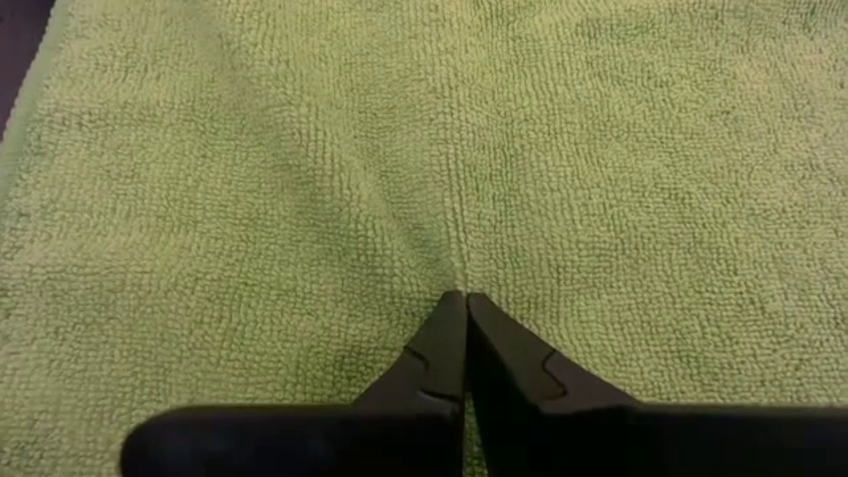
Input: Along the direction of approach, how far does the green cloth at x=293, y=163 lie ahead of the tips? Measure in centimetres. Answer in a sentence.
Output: Depth-wise, along the approach, the green cloth at x=293, y=163 lies in front of the fingers by 2.6 centimetres.
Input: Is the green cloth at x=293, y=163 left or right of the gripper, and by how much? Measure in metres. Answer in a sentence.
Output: The lateral move that lines the hand up with the green cloth at x=293, y=163 is 0.048 metres to the left.
